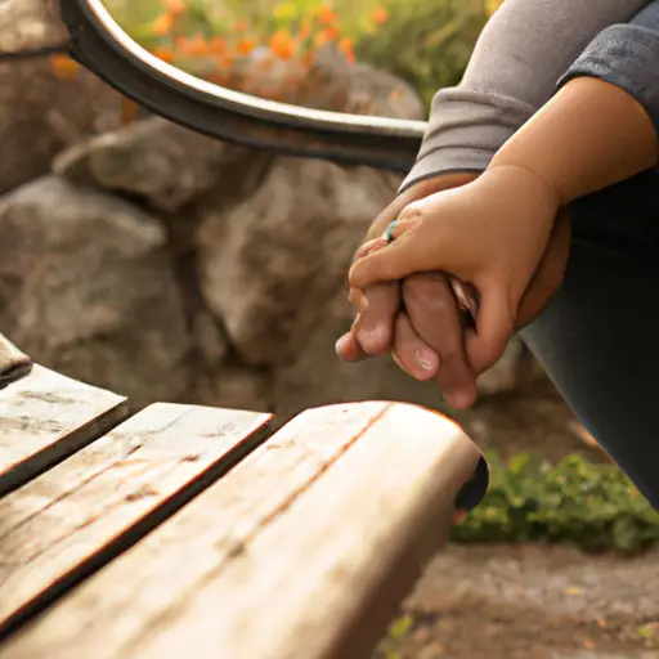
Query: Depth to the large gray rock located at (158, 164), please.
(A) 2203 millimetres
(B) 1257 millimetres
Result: A
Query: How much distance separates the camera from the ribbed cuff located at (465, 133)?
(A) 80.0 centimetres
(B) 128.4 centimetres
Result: A
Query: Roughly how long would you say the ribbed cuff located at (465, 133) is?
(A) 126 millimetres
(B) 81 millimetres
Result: B
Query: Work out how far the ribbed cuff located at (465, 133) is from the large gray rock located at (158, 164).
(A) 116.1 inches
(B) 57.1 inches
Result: B
